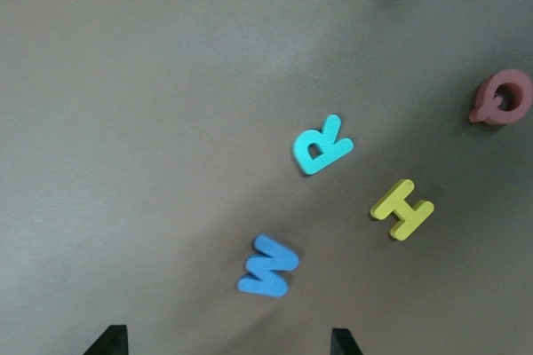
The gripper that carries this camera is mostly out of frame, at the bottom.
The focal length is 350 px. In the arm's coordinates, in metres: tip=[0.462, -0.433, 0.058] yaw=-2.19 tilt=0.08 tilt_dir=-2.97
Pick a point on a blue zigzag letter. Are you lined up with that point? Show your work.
Blue zigzag letter: pixel (263, 281)
Spot straight below the gripper: (230, 294)
Gap right in the picture ≈ 0.022 m
Gap up in the picture ≈ 0.011 m
Picture right, in the arm's axes = (cos(yaw), sin(yaw)) = (cos(-2.19), sin(-2.19)) = (-0.580, -0.814)
Picture up, in the arm's axes = (-sin(yaw), cos(yaw)) = (0.814, -0.580)
Move = gap right * picture right + gap up * picture up = 0.022 * (-0.580, -0.814) + 0.011 * (0.814, -0.580) = (-0.004, -0.024) m
Goal = tip + move = (0.462, -0.433) + (-0.004, -0.024) = (0.458, -0.457) m
Length of the move = sqrt((-0.004)^2 + (-0.024)^2) = 0.024 m
Lined up (within 0.02 m)? 0.024 >= 0.02, so no
